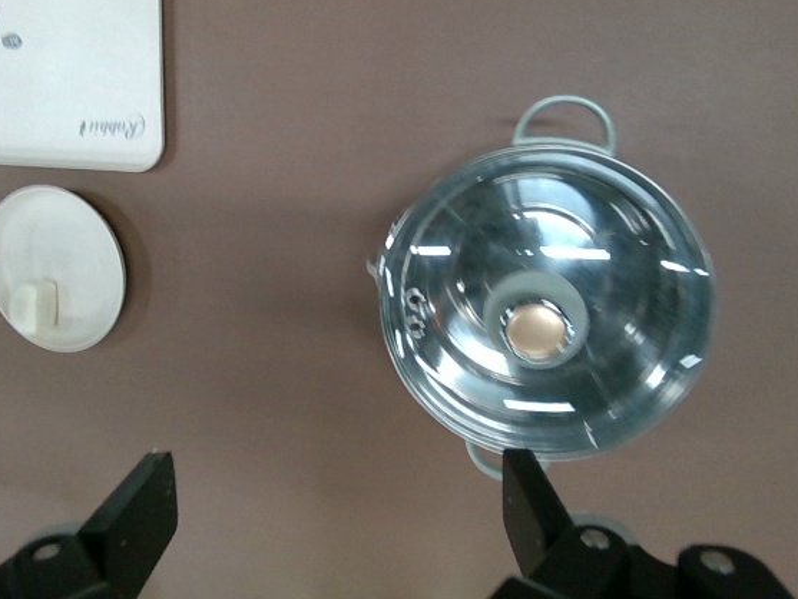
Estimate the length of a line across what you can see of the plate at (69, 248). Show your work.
Physical size ≈ 20.6 cm
Edges: (16, 191), (93, 345)
Size in pixels = √((93 − 16)² + (345 − 191)²) = 172 px
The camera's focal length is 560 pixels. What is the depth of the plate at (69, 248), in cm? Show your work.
Distance from the camera = focal length × physical size ÷ size in pixels = 560 × 20.6 ÷ 172 = 67.1 cm
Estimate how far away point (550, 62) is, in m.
0.503
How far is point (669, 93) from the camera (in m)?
0.483
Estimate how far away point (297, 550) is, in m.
0.662
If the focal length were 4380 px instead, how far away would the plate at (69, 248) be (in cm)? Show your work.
Distance from the camera = focal length × physical size ÷ size in pixels = 4380 × 20.6 ÷ 172 = 524.6 cm
